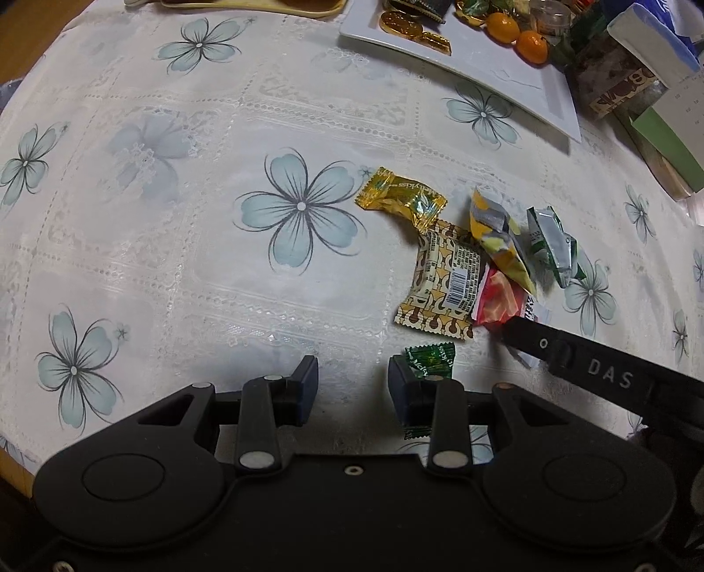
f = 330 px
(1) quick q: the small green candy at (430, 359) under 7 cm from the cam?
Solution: No.
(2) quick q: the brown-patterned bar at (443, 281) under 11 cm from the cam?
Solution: No.
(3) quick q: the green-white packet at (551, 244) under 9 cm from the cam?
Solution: No.
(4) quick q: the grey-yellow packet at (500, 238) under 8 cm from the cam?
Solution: No.
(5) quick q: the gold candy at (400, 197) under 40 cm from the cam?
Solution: Yes.
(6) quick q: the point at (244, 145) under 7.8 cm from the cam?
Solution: No.
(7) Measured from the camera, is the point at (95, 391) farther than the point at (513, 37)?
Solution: No.
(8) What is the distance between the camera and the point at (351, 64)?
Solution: 22.2 cm.
